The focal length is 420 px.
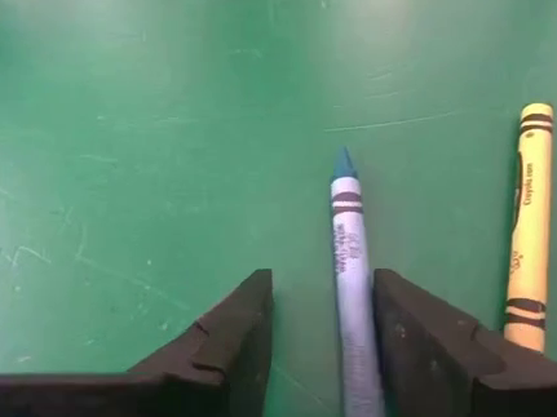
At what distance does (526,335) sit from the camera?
91 millimetres

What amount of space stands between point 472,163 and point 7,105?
160mm

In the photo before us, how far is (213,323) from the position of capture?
74mm

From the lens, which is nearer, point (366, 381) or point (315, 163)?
point (366, 381)

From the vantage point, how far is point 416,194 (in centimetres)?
11.9

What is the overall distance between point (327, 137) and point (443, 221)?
43 mm

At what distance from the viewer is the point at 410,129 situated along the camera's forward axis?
0.131m

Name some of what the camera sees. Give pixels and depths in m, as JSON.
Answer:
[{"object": "yellow crayon", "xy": [530, 225], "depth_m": 0.105}, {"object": "blue crayon", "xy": [350, 301], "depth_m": 0.103}]

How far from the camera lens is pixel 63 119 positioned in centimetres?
14.6

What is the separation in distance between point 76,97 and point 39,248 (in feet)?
0.195

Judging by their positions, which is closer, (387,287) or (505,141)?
(387,287)

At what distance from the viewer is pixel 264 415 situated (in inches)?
3.72

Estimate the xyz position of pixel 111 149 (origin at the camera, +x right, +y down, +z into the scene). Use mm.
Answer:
(-54, -19, 138)

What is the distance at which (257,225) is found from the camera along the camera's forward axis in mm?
119

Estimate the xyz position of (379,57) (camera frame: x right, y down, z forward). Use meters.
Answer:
(0.036, -0.053, 0.148)

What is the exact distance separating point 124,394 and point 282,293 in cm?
7.5

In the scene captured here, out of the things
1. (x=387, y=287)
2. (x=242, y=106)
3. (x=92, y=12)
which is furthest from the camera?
(x=92, y=12)

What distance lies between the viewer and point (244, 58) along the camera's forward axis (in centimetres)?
15.3
